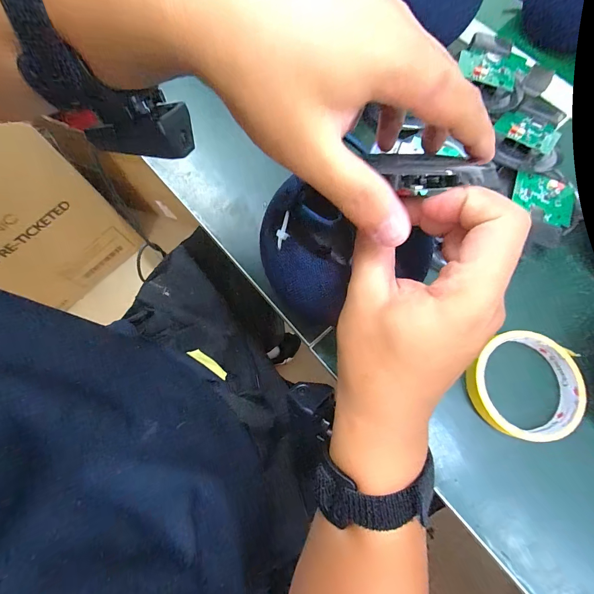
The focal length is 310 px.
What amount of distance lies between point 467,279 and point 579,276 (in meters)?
0.26

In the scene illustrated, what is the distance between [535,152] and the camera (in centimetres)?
31.1

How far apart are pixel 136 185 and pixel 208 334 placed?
2.642ft

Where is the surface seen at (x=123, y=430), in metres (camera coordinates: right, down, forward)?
(-0.149, 0.114, 0.268)

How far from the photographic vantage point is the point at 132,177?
98.4cm

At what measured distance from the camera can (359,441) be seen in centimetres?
17.5

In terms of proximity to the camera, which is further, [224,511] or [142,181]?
[142,181]

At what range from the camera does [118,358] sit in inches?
11.61

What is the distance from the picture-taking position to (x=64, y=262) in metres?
0.95

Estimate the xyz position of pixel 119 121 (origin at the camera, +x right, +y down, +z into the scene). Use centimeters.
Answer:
(-11.7, -11.6, 20.7)

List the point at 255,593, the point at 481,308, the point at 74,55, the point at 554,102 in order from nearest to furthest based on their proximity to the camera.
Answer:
the point at 481,308 < the point at 74,55 < the point at 255,593 < the point at 554,102

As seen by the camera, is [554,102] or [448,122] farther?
[554,102]

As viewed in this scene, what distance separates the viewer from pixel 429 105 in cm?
14.9

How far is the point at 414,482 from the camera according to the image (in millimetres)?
178

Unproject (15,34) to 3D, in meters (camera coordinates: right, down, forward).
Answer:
(-0.133, -0.124, 0.148)

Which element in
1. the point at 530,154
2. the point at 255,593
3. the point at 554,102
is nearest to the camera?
the point at 255,593

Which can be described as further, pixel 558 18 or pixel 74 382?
pixel 558 18

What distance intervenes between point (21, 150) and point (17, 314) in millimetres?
772

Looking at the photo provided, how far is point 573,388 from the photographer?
26.2cm

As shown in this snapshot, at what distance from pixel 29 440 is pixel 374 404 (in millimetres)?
227

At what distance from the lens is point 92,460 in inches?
9.20

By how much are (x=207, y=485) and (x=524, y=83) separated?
1.730ft

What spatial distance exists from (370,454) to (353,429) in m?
0.02
